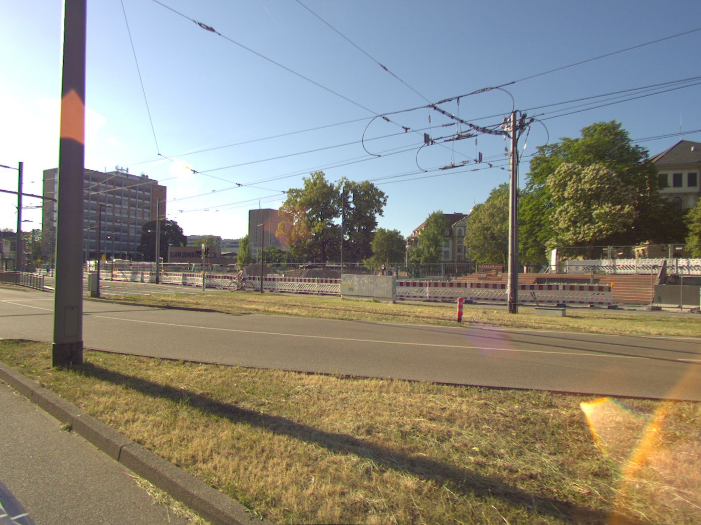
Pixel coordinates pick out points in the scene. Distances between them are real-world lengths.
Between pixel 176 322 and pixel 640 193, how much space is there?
50994mm

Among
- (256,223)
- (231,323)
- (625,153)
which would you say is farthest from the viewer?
(625,153)

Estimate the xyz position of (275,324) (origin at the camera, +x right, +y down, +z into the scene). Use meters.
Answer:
(-2.01, 1.62, 11.62)

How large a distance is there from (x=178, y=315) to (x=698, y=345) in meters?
13.8

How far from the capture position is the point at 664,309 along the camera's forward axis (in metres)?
20.8

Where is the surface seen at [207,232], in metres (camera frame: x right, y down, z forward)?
(-10.50, -2.12, 31.56)

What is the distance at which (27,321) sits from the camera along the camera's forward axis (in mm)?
10631

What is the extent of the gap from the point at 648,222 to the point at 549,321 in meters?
39.2

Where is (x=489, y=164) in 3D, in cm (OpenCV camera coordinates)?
(519, -357, 1664)

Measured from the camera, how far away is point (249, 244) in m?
78.2

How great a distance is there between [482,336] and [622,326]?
251 inches

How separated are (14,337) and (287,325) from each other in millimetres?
6103

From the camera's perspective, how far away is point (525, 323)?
14343 millimetres

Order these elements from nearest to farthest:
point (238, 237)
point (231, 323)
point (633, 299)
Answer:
point (231, 323), point (633, 299), point (238, 237)

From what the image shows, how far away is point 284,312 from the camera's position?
16015 millimetres

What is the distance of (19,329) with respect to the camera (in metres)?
9.10

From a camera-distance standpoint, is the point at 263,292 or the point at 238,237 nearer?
the point at 263,292

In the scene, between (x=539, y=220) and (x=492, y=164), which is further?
(x=539, y=220)

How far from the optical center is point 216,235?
3177 centimetres

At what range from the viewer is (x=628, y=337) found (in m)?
11.7

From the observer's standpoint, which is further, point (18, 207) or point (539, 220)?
point (539, 220)

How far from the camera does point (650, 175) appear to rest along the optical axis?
50.1m

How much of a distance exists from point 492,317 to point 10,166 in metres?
34.0
